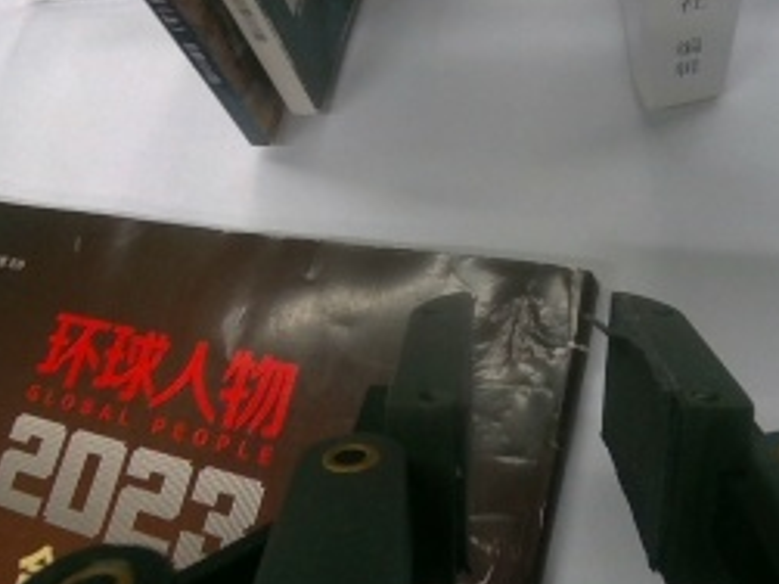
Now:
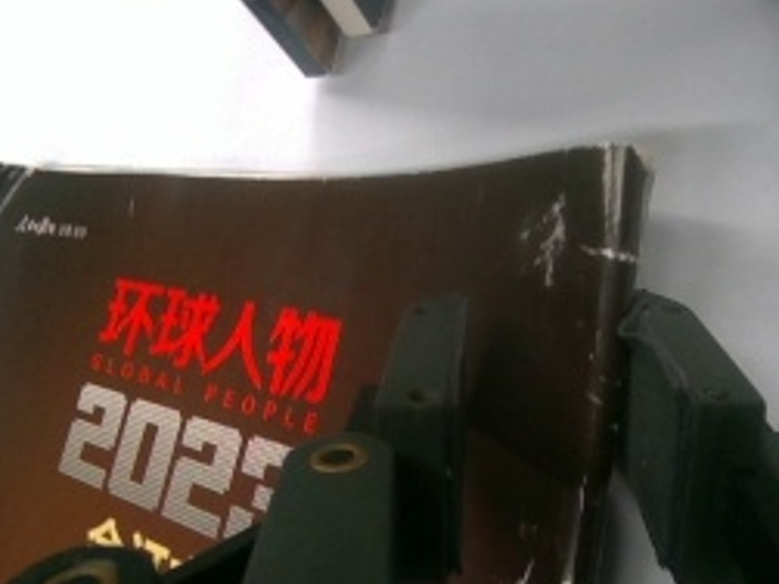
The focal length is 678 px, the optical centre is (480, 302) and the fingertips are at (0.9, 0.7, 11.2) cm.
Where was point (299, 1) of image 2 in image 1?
[254, 84]
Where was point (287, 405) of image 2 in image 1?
[241, 438]
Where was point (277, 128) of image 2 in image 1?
[219, 189]
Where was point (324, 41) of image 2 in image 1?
[271, 117]
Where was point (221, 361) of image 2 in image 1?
[171, 396]
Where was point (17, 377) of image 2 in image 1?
out of view
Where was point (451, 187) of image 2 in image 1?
[408, 257]
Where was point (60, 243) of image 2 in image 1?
out of view
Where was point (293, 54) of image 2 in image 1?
[243, 127]
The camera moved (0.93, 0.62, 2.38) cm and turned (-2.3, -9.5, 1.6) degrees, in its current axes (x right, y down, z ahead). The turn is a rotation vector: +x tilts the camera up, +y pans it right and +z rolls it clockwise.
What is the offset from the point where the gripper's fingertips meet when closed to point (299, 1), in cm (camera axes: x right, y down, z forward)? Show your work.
Match in image 1: (254, 84)
Lens distortion: small
Corrected for the turn = (254, 84) rotated by (2.3, 9.5, -1.6) degrees = (365, 68)
Disparity in y = 68 - 1 = 67 px
Pixels from centre = 68 - 302 = -234 px
Depth = (focal length · move down - pixels from centre · move ahead) / disparity = (678 · 0.62 - (-234) · 2.38) / 67 = (420.36 - (-556.92)) / 67 = 977.28 / 67 = 14.6 cm
Right of the camera = (x - centre x) · depth / focal length = (299 - 480) · 14.6 / 678 = -3.9 cm
Down from the camera = (y - centre y) · depth / focal length = (1 - 302) · 14.6 / 678 = -6.5 cm
From the fingertips = (right, down, depth) - fingertips = (-3.9, -6.5, 14.6) - (0.9, 0.7, 11.2) = (-4.8, -7.2, 3.4) cm
Between the fingers? no
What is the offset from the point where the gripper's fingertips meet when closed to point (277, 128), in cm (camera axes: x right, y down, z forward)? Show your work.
Match in image 1: (219, 189)
Lens distortion: small
Corrected for the turn = (219, 189) rotated by (2.3, 9.5, -1.6) degrees = (337, 172)
Disparity in x = 337 - 277 = 60 px
Pixels from centre = 337 - 480 = -143 px
Depth = (focal length · move right - pixels from centre · move ahead) / disparity = (678 · 0.93 - (-143) · 2.38) / 60 = (630.54 - (-340.34)) / 60 = 970.88 / 60 = 16.2 cm
Right of the camera = (x - centre x) · depth / focal length = (277 - 480) · 16.2 / 678 = -4.9 cm
Down from the camera = (y - centre y) · depth / focal length = (128 - 302) · 16.2 / 678 = -4.2 cm
From the fingertips = (right, down, depth) - fingertips = (-4.9, -4.2, 16.2) - (0.9, 0.7, 11.2) = (-5.8, -4.9, 5.0) cm
Between the fingers? no
